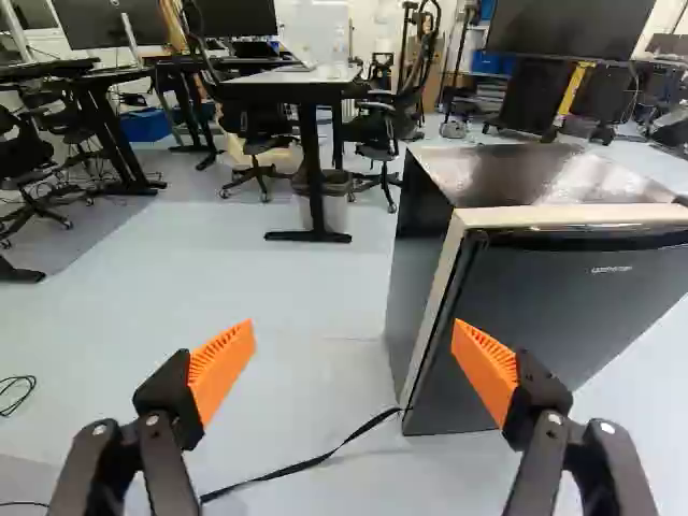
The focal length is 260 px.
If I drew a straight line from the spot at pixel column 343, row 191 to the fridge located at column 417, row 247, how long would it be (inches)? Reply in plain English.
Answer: As the crow flies, the spot at pixel column 343, row 191 to the fridge located at column 417, row 247 is 40.6 in.
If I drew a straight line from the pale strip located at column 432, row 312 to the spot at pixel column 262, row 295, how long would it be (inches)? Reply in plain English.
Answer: As the crow flies, the pale strip located at column 432, row 312 to the spot at pixel column 262, row 295 is 40.5 in.
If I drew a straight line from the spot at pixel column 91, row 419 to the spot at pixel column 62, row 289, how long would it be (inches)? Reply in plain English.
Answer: As the crow flies, the spot at pixel column 91, row 419 to the spot at pixel column 62, row 289 is 37.4 in.
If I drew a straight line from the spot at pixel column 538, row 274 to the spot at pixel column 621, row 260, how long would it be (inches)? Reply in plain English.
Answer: As the crow flies, the spot at pixel column 538, row 274 to the spot at pixel column 621, row 260 is 5.1 in.
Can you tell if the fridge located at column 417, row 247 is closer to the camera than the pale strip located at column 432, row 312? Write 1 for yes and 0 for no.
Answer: 0
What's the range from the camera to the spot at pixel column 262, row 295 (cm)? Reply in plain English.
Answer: Seen from the camera, the spot at pixel column 262, row 295 lies at a depth of 133.2 cm.
